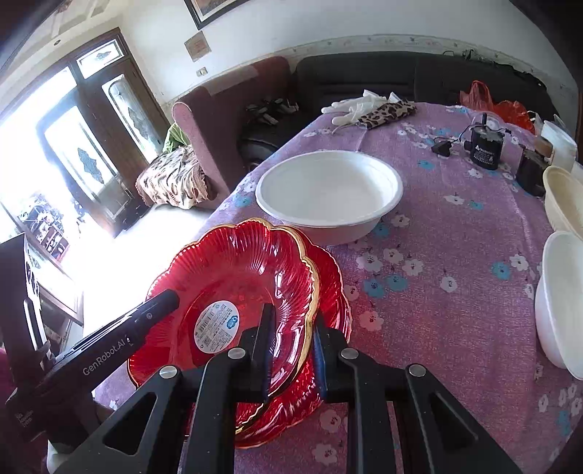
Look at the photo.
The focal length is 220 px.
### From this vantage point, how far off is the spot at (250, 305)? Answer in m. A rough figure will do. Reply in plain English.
Maybe 0.16 meters.

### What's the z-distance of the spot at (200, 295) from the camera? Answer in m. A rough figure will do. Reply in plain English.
0.18 meters or so.

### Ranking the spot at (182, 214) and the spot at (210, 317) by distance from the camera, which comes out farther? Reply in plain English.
The spot at (182, 214) sits farther back.

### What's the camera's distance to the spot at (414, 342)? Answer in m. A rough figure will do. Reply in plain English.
Looks like 0.15 meters.

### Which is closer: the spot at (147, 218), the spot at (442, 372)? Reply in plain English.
The nearer one is the spot at (442, 372).

